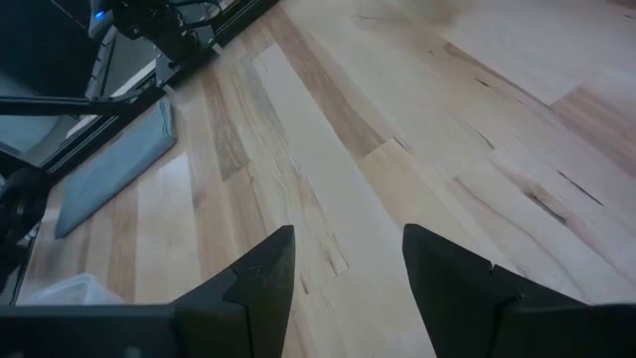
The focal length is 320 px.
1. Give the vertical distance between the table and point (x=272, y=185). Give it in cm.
0.0
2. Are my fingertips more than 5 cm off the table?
yes
